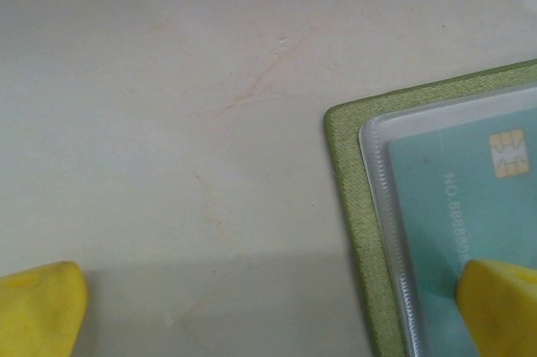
How big is the sideways gap from the hand to the teal credit card, and which way? Measure in cm. Return JSON. Use signs: + is right.
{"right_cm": 5.4}
How far ahead of the fingertips is the teal credit card, measured along the gripper's pointing direction? Measure in cm. Return JSON.
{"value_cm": 1.3}
Up or down, in the image from the gripper's camera, to point the fingers at the teal credit card? Return JSON.
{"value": "up"}
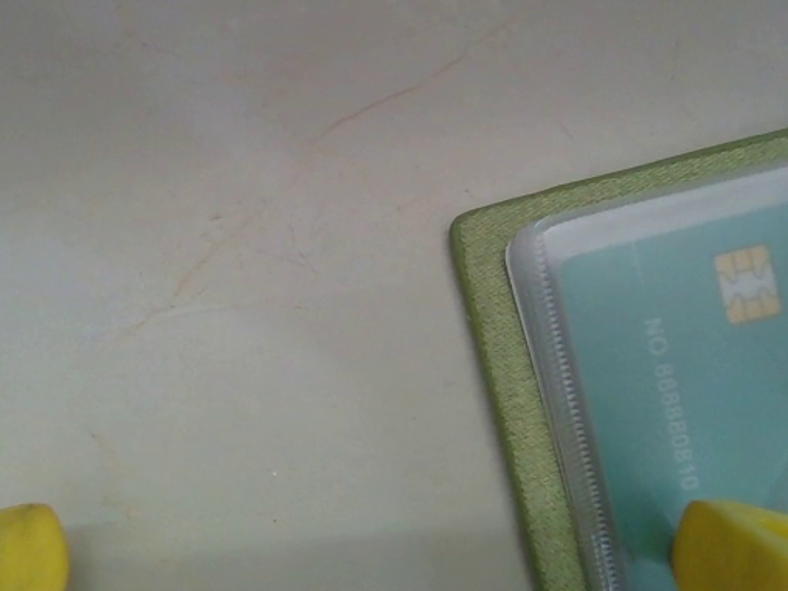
How big is the sideways gap from the hand to the teal credit card, and which way? Measure in cm. Return JSON. Positive means right.
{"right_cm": 5.4}
How far ahead of the fingertips is the teal credit card, measured along the gripper's pointing direction? Measure in cm. Return JSON.
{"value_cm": 1.6}
Up or down, in the image from the gripper's camera, to point the fingers at the teal credit card? Return JSON.
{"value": "up"}
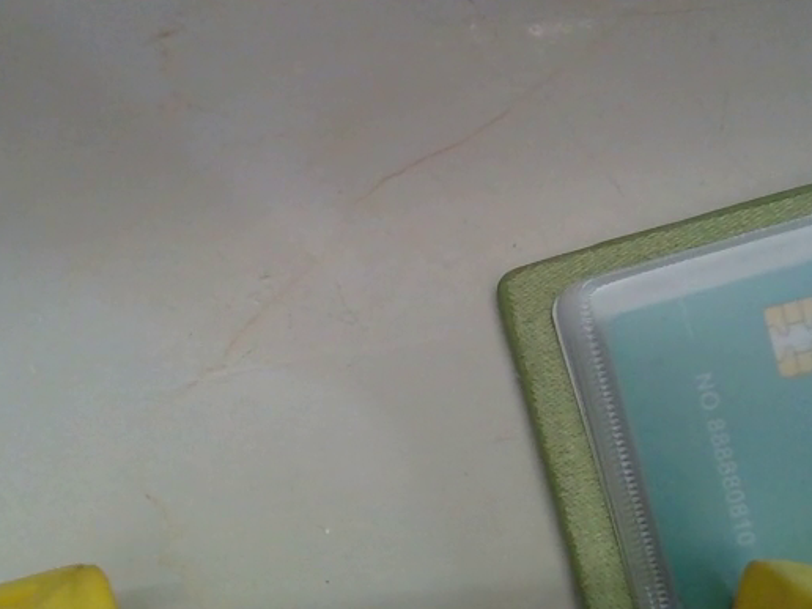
How big is the sideways gap from the hand to the teal credit card, and which way? Measure in cm. Return JSON. Positive means right.
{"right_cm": 5.4}
How far ahead of the fingertips is the teal credit card, measured along the gripper's pointing direction? Measure in cm. Return JSON.
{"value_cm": 1.6}
Up or down, in the image from the gripper's camera, to point the fingers at the teal credit card? Return JSON.
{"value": "up"}
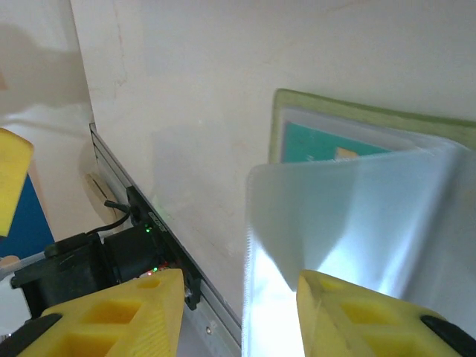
How big is the sideways gap from the hand to the teal credit card, and which way? Measure in cm. Return JSON. Use signs: + is right.
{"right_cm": 2.9}
How far ahead of the fingertips is the teal credit card, measured along the gripper's pointing direction? Measure in cm. Return JSON.
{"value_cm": 5.4}
Up or down, in the image from the gripper's camera, to point the fingers at the teal credit card? Return JSON.
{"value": "up"}
